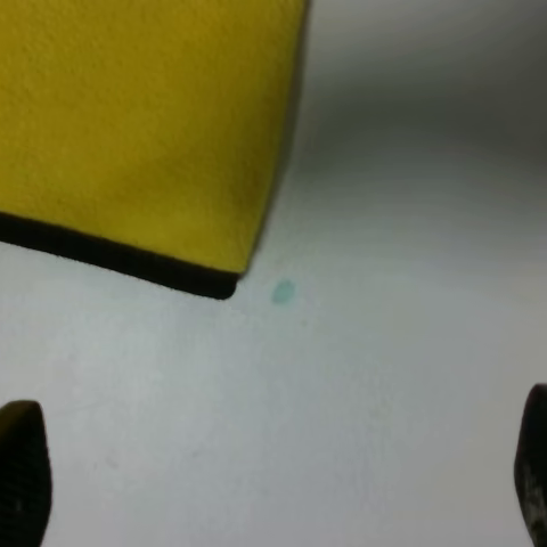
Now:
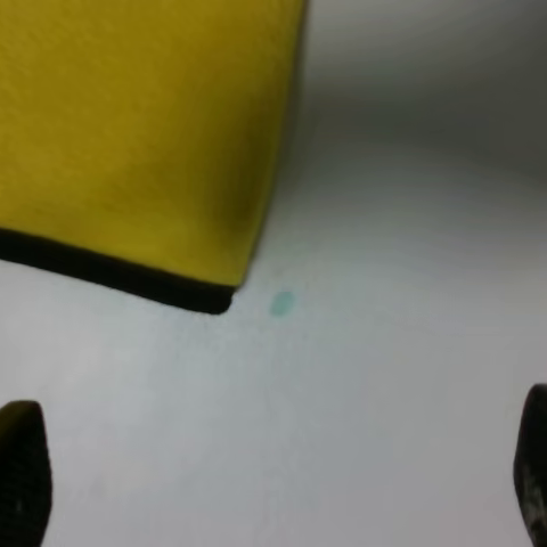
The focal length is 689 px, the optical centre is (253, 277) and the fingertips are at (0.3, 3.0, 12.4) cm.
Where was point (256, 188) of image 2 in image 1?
[260, 182]
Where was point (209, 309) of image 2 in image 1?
[215, 294]
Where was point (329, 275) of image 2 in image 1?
[328, 265]
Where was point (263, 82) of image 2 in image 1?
[266, 83]
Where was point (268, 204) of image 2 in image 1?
[270, 197]
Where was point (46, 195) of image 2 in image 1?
[66, 188]
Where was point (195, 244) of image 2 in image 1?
[202, 233]
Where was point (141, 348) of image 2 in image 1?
[151, 332]
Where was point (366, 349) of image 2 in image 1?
[362, 337]
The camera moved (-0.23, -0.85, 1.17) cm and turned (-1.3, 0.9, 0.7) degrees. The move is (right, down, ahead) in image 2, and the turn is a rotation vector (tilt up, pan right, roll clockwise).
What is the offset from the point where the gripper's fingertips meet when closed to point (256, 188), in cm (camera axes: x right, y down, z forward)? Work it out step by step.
Same point in image 1: (260, 182)
Lens distortion: small
Without the rotation = (260, 182) rotated by (1.3, -0.9, -0.7) degrees = (248, 166)
Parallax in y = 166 − 188 = -22 px
Pixels from centre = 166 − 277 = -111 px
Depth = (focal length × move down − pixels from centre × move ahead) / parallax = (689 × (-0.85) − (-111) × 1.17) / (-22) = (-585.65 − (-129.87)) / (-22) = -455.78 / (-22) = 20.7 cm
Right of the camera = (x − centre x) × depth / focal length = (256 − 253) × 20.7 / 689 = 0.1 cm
Down from the camera = (y − centre y) × depth / focal length = (188 − 277) × 20.7 / 689 = -2.7 cm
Offset = (right, down, depth) − fingertips = (0.1, -2.7, 20.7) − (0.3, 3.0, 12.4) = (-0.2, -5.7, 8.3) cm
Between the fingers? no
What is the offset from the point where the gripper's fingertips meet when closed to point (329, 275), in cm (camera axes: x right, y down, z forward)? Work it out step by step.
Same point in image 1: (328, 265)
Lens distortion: small
Without the rotation = (328, 265) rotated by (1.3, -0.9, -0.7) degrees = (317, 249)
Parallax in y = 249 − 275 = -26 px
Pixels from centre = 249 − 277 = -28 px
Depth = (focal length × move down − pixels from centre × move ahead) / parallax = (689 × (-0.85) − (-28) × 1.17) / (-26) = (-585.65 − (-32.76)) / (-26) = -552.89 / (-26) = 21.3 cm
Right of the camera = (x − centre x) × depth / focal length = (329 − 253) × 21.3 / 689 = 2.3 cm
Down from the camera = (y − centre y) × depth / focal length = (275 − 277) × 21.3 / 689 = -0.1 cm
Offset = (right, down, depth) − fingertips = (2.3, -0.1, 21.3) − (0.3, 3.0, 12.4) = (2.0, -3.1, 8.9) cm
Between the fingers? no
